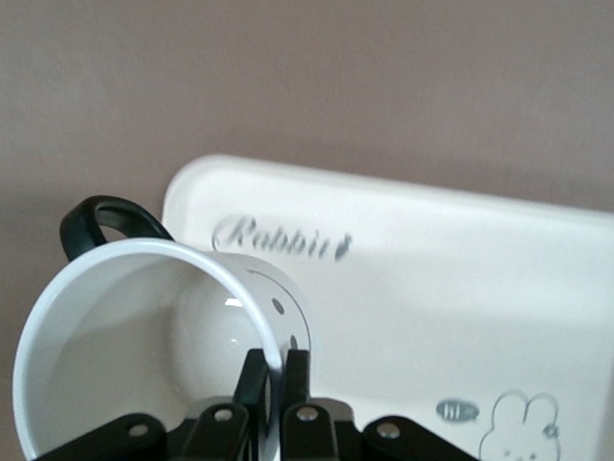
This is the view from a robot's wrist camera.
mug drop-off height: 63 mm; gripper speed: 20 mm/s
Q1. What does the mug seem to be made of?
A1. It seems to be made of glossy ceramic or enamel.

Q2. Please tell me the depth of the white cup at (114,332) as seen from the camera.
A2. Looking through the camera, the white cup at (114,332) is about 195 mm away.

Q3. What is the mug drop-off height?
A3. The mug drop-off height is 63 mm.

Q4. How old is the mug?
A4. I can't tell the mug's age from a photo.

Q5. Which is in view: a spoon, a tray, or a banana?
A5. Tray

